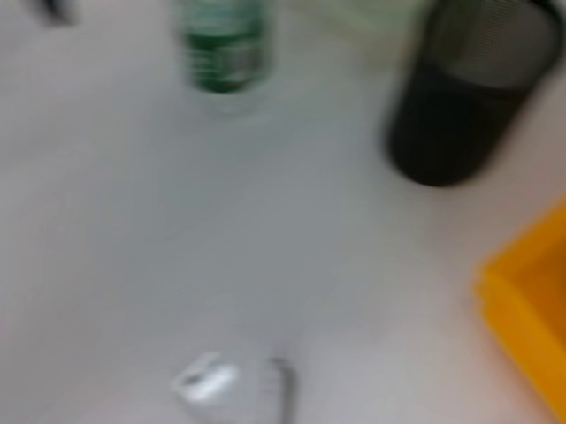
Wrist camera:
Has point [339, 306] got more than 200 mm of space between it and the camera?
yep
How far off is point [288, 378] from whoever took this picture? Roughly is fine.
~303 mm
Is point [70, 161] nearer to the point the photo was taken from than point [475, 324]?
nope
